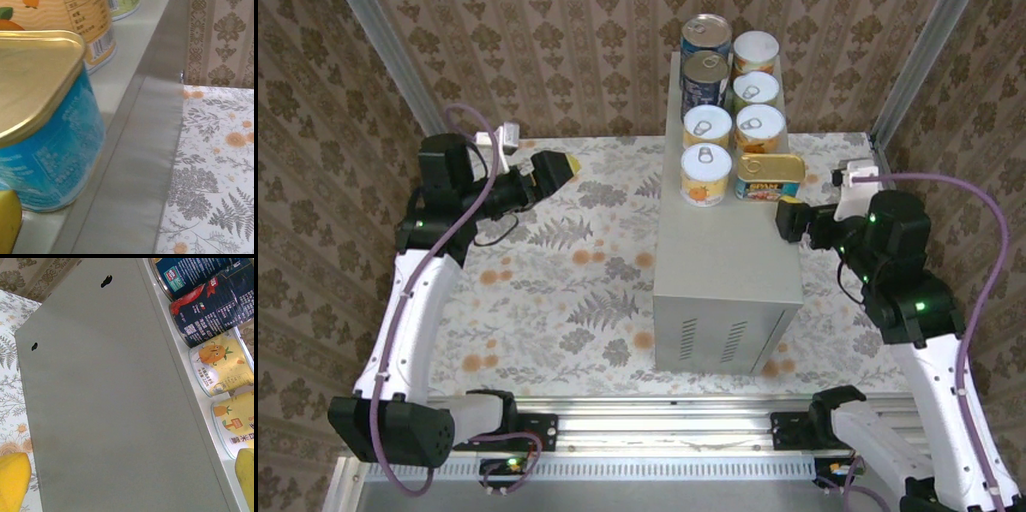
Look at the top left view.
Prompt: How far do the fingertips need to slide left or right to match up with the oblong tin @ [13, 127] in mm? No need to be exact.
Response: left: 36mm

